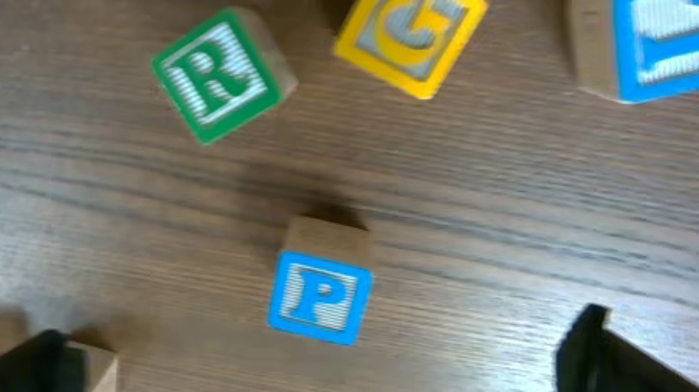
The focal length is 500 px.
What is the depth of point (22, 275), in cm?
21.6
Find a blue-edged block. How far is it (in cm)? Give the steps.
Location: (321, 293)
Edge pixels: (275, 288), (364, 309)
Span in pixels = sqrt((364 - 275)**2 + (309 - 288)**2) = 91 px
Actual span ~ 3.0 cm
Depth = focal length * actual span / span in pixels = 500 * 3.0 / 91 = 16.5 cm
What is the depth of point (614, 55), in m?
0.133
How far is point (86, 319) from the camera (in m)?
0.219
